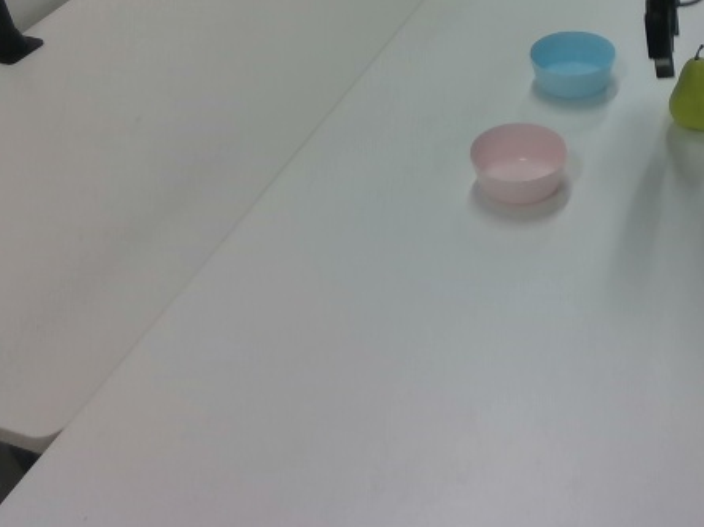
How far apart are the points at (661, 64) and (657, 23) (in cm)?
6.7
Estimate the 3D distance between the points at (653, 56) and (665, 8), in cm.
5.6
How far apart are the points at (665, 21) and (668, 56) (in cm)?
4.5
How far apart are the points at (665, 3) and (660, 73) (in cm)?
8.9
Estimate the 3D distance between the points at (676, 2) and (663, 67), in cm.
7.8
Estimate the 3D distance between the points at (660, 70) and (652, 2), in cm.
8.6
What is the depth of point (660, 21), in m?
1.11
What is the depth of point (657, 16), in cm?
110.4
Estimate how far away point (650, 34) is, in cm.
111.6
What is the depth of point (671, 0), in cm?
114.2
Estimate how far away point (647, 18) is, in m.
1.11
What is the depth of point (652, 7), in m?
1.13
